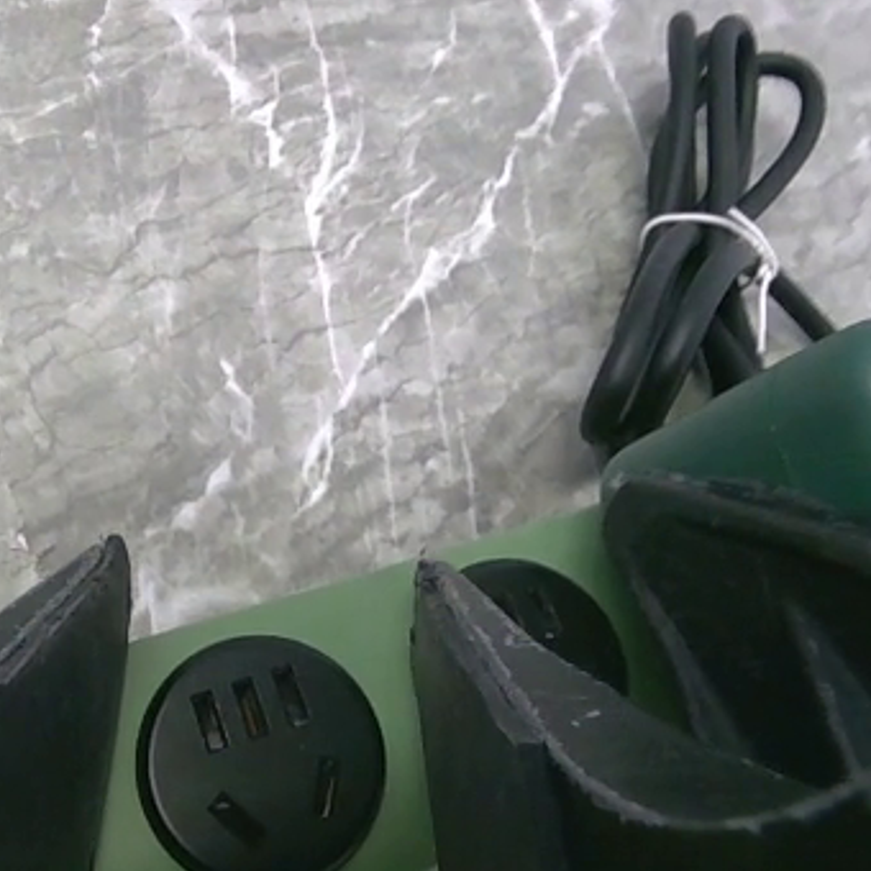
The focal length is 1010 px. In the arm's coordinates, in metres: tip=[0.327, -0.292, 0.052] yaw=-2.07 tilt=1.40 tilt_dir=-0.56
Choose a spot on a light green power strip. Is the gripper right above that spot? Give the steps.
Light green power strip: pixel (377, 657)
Spot straight below the gripper: (247, 602)
Gap right in the picture ≈ 0.020 m
Gap up in the picture ≈ -0.007 m
Picture right, in the arm's axes = (cos(yaw), sin(yaw)) = (cos(-2.07), sin(-2.07)) = (-0.479, -0.878)
Picture up, in the arm's axes = (-sin(yaw), cos(yaw)) = (0.878, -0.479)
Move = gap right × picture right + gap up × picture up = 0.020 × (-0.479, -0.878) + (-0.007) × (0.878, -0.479) = (-0.016, -0.014) m
Target = tip + move = (0.327, -0.292) + (-0.016, -0.014) = (0.311, -0.306) m
Distance to move = √((-0.016)² + (-0.014)²) = 0.021 m
Lined up (within 0.02 m)? 0.021 ≥ 0.02, so no
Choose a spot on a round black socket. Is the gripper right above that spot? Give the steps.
Round black socket: pixel (262, 764)
Spot straight below the gripper: (247, 602)
Gap right in the picture ≈ 0.001 m
Gap up in the picture ≈ -0.027 m
Picture right, in the arm's axes = (cos(yaw), sin(yaw)) = (cos(-2.07), sin(-2.07)) = (-0.479, -0.878)
Picture up, in the arm's axes = (-sin(yaw), cos(yaw)) = (0.878, -0.479)
Move = gap right × picture right + gap up × picture up = 0.001 × (-0.479, -0.878) + (-0.027) × (0.878, -0.479) = (-0.024, 0.012) m
Target = tip + move = (0.327, -0.292) + (-0.024, 0.012) = (0.303, -0.280) m
Distance to move = √((-0.024)² + 0.012²) = 0.027 m
Lined up (within 0.02 m)? 0.027 ≥ 0.02, so no
